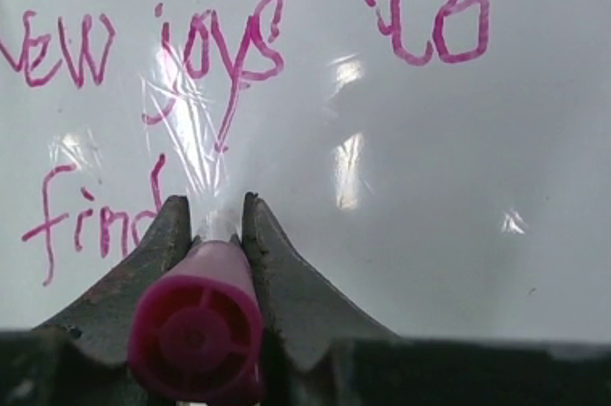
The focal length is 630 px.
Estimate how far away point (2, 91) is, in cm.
26.1
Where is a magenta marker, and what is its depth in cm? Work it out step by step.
Pixel: (194, 332)
Edges: (131, 330), (263, 330)
Apparent size = 263 − 131 = 132 px
Real size ≈ 1.3 cm
Depth = focal length × real size ÷ apparent size = 630 × 1.3 ÷ 132 = 6.2 cm
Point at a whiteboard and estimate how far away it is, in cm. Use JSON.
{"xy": [561, 136], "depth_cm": 17.4}
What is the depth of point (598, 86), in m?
0.168
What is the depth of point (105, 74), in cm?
23.5
